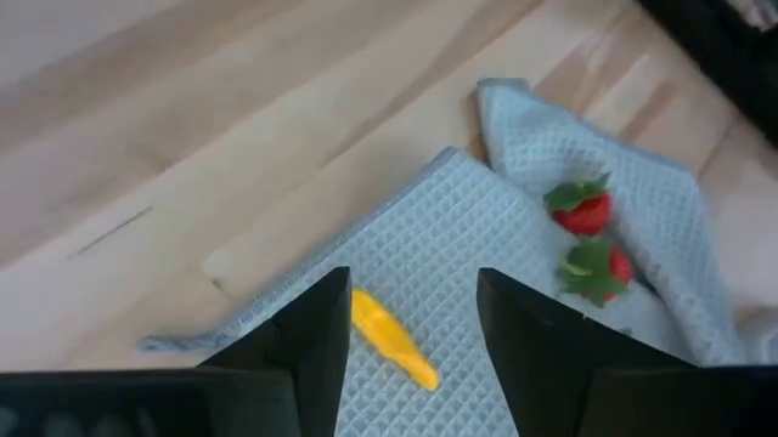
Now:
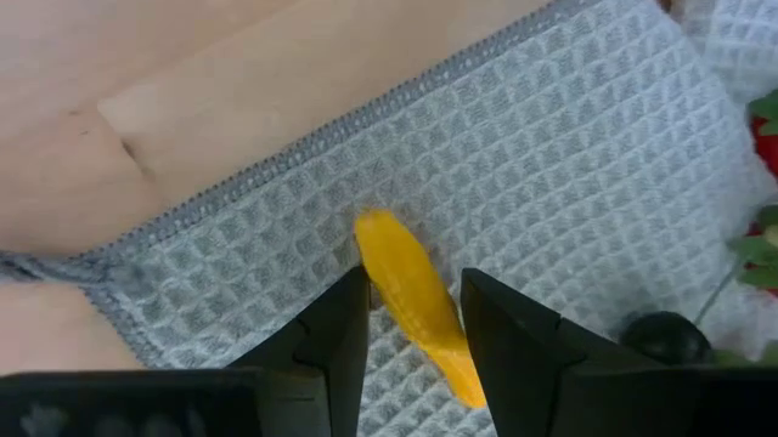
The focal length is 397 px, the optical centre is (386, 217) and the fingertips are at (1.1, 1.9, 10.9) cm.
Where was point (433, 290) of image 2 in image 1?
[393, 324]
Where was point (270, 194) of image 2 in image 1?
[298, 288]
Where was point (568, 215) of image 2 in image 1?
[461, 272]
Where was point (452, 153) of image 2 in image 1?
[389, 251]
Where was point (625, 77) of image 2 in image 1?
[469, 196]
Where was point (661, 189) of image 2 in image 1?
[506, 249]
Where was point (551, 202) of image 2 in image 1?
[450, 267]
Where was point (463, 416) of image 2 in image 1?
[426, 403]
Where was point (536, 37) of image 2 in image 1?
[418, 186]
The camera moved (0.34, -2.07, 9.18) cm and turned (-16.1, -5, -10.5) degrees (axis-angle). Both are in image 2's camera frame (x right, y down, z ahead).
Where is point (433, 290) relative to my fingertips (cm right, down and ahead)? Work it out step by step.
Match in image 1: (393, 324)
Lens distortion: small
Corrected for the turn = (393, 324) rotated by (16.1, 5, 10.5) degrees = (418, 213)
Shift in y = 213 - 290 = -77 px
Pixels from centre = 213 - 217 = -4 px
Depth = (focal length * move down - pixels from centre * move ahead) / shift = (397 * (-2.07) - (-4) * 9.18) / (-77) = (-821.79 - (-36.72)) / (-77) = -785.07 / (-77) = 10.2 cm
Right of the camera = (x - centre x) * depth / focal length = (433 - 386) * 10.2 / 397 = 1.2 cm
Down from the camera = (y - centre y) * depth / focal length = (290 - 217) * 10.2 / 397 = 1.9 cm
From the fingertips = (right, down, depth) - fingertips = (1.2, 1.9, 10.2) - (1.1, 1.9, 10.9) = (0.1, 0.0, -0.7) cm
Is that point where the fingertips would close? yes
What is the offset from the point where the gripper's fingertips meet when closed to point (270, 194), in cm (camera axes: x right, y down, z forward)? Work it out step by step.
Match in image 1: (298, 288)
Lens distortion: small
Corrected for the turn = (298, 288) rotated by (16.1, 5, 10.5) degrees = (333, 162)
Shift in x = 333 - 270 = 63 px
Pixels from centre = 333 - 386 = -53 px
Depth = (focal length * move right - pixels from centre * move ahead) / shift = (397 * 0.34 - (-53) * 9.18) / 63 = (134.98 - (-486.54)) / 63 = 621.52 / 63 = 9.9 cm
Right of the camera = (x - centre x) * depth / focal length = (270 - 386) * 9.9 / 397 = -2.9 cm
Down from the camera = (y - centre y) * depth / focal length = (194 - 217) * 9.9 / 397 = -0.6 cm
From the fingertips = (right, down, depth) - fingertips = (-2.9, -0.6, 9.9) - (1.1, 1.9, 10.9) = (-4.0, -2.5, -1.0) cm
Is that point where the fingertips would close? no
